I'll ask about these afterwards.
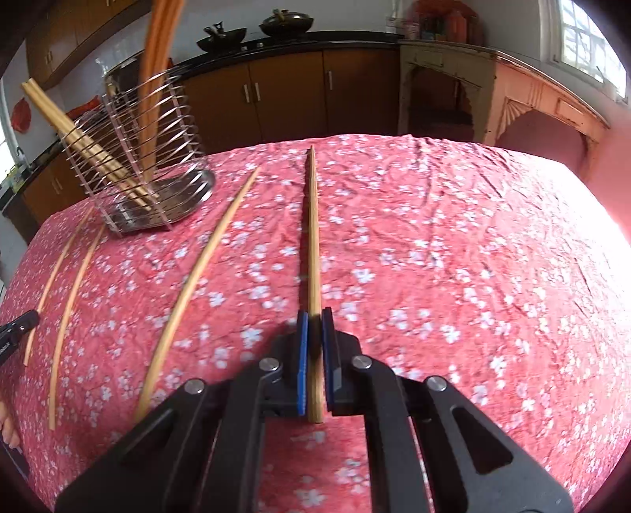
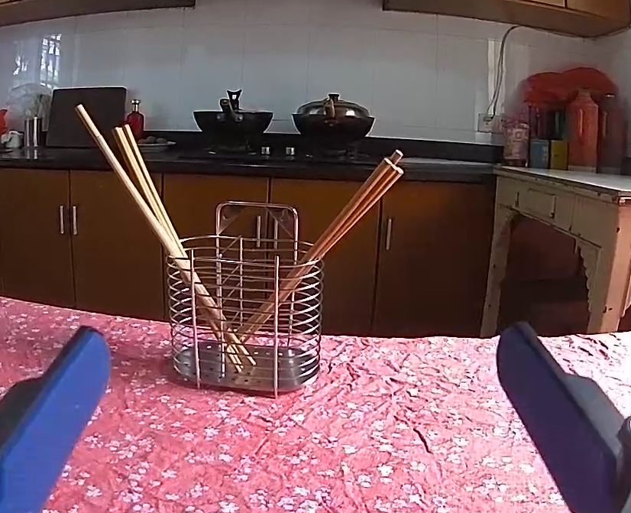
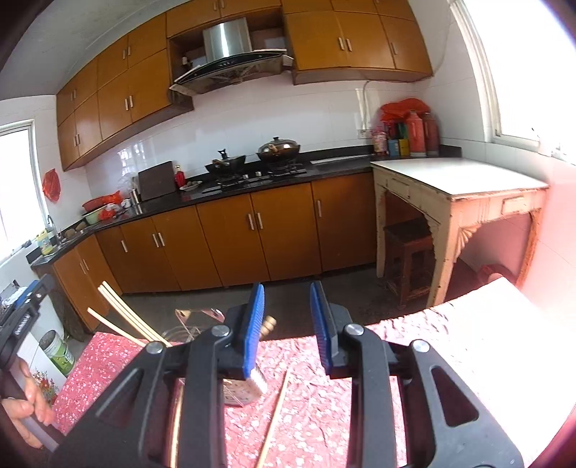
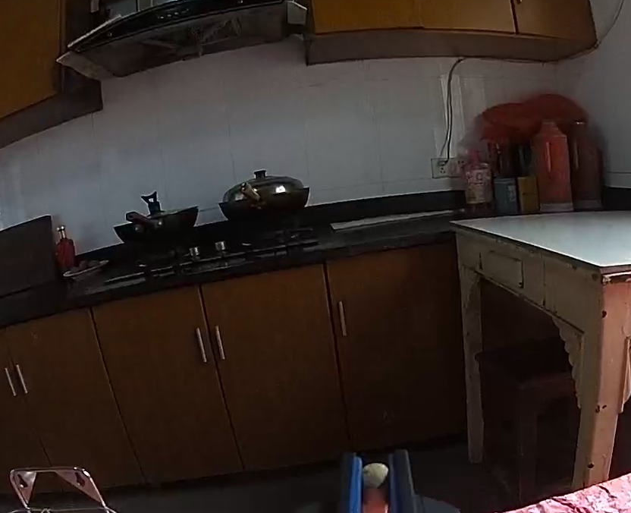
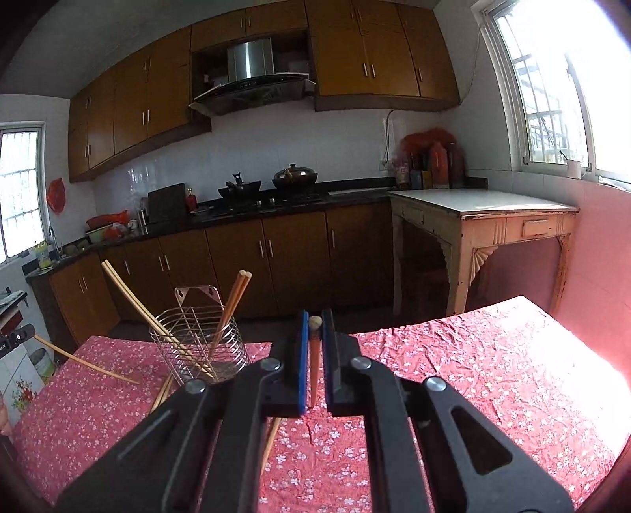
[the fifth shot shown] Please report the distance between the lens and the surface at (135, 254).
~1413 millimeters.

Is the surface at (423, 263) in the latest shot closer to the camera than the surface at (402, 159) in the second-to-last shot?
Yes.

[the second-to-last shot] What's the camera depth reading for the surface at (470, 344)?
~1314 millimeters.

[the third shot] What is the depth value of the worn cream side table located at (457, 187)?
~539 millimeters.

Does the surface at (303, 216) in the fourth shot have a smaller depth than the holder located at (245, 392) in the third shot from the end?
No.

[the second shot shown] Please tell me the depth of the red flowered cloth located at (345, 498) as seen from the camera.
~293 millimeters.

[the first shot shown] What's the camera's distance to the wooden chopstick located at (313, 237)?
~165 millimeters.

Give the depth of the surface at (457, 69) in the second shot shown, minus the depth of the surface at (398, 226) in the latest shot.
620 millimeters.

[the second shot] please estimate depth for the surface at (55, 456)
~80 millimeters.

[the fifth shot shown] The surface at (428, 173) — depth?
~1612 millimeters.

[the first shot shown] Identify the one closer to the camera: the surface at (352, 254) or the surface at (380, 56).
The surface at (352, 254).

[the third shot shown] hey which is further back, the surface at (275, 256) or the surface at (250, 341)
The surface at (275, 256).

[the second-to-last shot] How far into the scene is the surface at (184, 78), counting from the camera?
~1787 millimeters.

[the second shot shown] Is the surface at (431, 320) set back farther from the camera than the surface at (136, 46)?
No.

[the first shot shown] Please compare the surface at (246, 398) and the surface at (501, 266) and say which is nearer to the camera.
The surface at (246, 398).

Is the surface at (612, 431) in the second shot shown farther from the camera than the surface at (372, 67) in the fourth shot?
No.

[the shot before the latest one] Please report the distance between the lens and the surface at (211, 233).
~1697 millimeters.

